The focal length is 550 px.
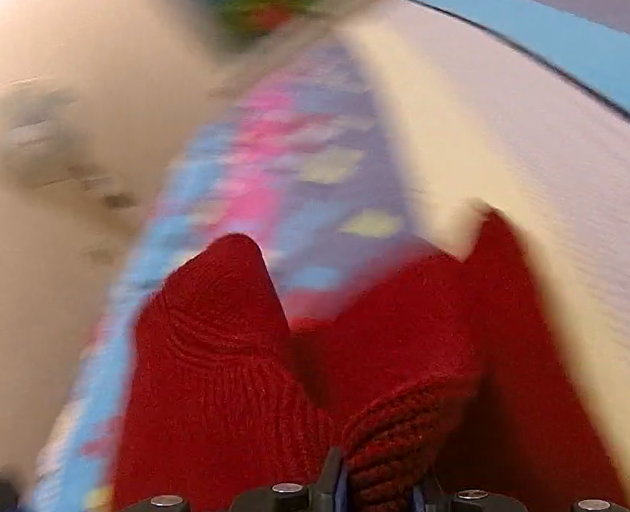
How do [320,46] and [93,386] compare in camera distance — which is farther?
[320,46]

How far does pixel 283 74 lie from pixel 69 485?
1262mm

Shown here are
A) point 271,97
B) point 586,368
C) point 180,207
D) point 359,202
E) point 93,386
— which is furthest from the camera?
point 271,97

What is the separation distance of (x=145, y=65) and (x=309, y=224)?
178.7 centimetres

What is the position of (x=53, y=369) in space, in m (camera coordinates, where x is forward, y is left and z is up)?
(1.716, 0.902, -0.352)

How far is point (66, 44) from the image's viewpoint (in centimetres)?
202.5

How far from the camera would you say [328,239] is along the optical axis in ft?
1.867

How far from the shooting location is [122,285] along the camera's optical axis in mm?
982

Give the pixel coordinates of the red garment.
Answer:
[217, 359]

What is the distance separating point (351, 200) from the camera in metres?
0.605

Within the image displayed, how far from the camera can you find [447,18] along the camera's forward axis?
95.9cm

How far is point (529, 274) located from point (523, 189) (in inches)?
4.58

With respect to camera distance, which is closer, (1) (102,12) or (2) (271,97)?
(2) (271,97)

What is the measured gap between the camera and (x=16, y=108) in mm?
1829

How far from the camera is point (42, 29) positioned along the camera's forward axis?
198.6cm

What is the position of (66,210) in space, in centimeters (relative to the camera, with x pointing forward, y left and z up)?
(221.5, 106.7, 22.3)

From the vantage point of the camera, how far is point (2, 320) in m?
1.641

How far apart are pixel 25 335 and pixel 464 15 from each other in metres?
1.620
